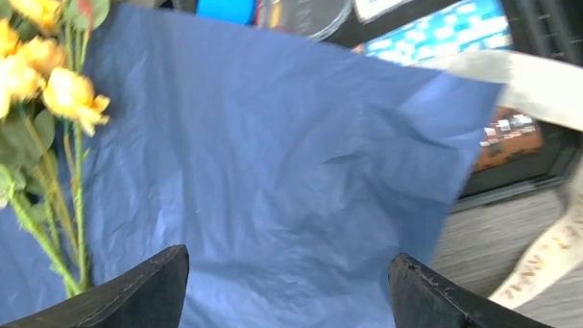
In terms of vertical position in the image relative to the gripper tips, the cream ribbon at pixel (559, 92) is further up.
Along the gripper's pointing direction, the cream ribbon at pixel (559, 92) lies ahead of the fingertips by 7.2 centimetres.
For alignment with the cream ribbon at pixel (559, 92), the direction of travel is right.
